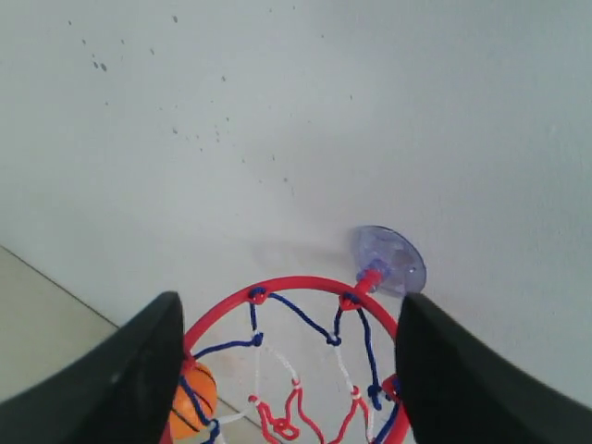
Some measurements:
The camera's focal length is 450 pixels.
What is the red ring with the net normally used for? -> Shooting a toy ball through.
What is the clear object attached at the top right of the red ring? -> It is a clear suction cup.
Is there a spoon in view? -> No, there is no spoon in view.
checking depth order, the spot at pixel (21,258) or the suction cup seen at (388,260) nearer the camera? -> suction cup seen at (388,260)
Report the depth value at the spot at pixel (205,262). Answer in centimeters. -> 35.1
